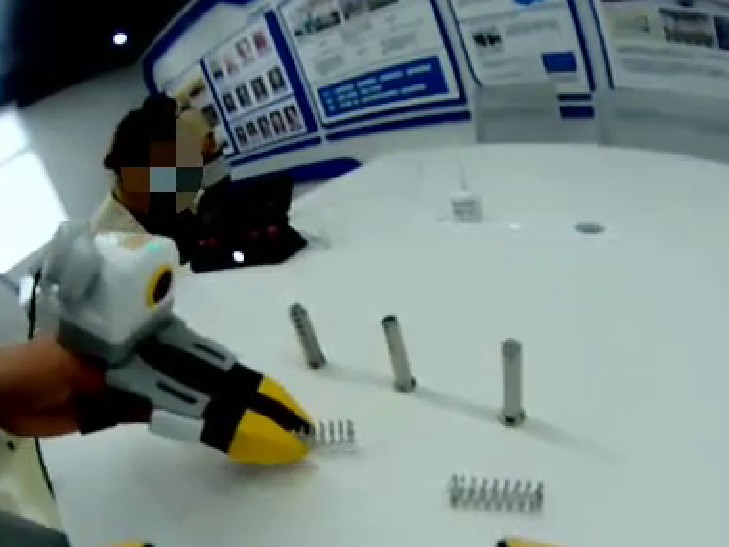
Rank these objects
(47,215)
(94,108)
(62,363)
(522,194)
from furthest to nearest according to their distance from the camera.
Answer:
(94,108)
(47,215)
(522,194)
(62,363)

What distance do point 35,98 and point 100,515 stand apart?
4.726 m

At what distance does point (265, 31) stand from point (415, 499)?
3.244 meters

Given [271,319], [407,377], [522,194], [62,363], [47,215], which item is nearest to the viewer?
[62,363]

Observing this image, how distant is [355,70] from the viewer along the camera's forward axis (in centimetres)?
244.2

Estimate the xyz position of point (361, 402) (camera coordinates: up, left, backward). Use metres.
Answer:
(-0.092, 0.001, -0.278)

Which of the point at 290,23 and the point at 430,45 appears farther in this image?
the point at 290,23

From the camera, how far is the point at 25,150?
9.681ft

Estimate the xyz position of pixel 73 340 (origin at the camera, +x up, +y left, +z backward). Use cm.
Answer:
(-3.1, 16.6, -18.6)

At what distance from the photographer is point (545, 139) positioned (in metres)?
1.693

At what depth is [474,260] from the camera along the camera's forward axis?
17.20 inches

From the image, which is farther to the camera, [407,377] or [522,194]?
[522,194]

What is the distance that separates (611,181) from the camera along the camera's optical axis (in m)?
0.599

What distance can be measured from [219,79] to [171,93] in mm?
908

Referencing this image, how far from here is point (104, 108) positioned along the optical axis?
140.46 inches

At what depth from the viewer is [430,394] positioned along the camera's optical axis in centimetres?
26.8

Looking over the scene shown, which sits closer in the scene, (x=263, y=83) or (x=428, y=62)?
(x=428, y=62)

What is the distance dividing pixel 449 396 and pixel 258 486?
14.3cm

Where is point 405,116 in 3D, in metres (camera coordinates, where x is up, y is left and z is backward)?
(1.013, -0.273, -2.435)

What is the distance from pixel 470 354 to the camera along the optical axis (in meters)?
0.296

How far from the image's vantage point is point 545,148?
35.14 inches

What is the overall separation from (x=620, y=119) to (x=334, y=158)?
238.3 cm

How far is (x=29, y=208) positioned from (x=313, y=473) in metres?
4.459
